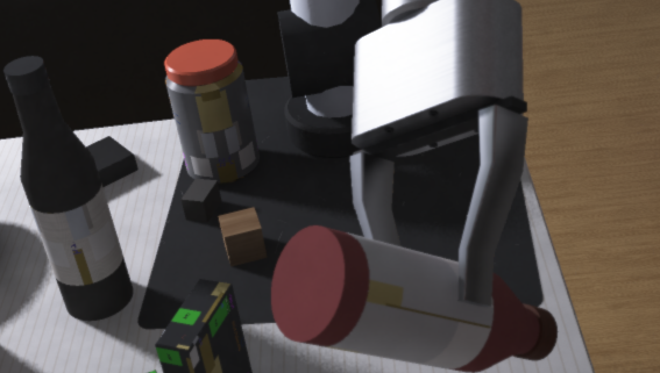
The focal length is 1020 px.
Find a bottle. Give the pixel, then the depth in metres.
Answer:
(68, 200), 0.788 metres

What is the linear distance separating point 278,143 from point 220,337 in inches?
14.33

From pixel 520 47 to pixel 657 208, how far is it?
198.3 centimetres

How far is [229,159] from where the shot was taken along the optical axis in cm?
98.3

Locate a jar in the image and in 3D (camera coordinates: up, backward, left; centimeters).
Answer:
(212, 110), at (7.1, -94.9, 11.0)

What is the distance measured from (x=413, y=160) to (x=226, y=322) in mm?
333

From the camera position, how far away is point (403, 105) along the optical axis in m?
0.55

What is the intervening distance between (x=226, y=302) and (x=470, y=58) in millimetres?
291

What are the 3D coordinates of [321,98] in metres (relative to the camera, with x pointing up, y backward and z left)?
(0.087, -1.005, 0.008)

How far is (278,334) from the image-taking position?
0.82 m

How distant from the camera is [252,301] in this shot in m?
0.85

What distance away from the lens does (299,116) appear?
102.3cm

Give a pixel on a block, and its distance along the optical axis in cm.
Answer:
(242,236), 88.1 cm

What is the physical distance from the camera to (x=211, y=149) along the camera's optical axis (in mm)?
972

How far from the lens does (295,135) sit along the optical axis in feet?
3.36

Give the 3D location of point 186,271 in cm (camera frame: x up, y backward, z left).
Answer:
(-7.5, -89.8, 12.7)

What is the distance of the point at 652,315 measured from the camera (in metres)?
2.12
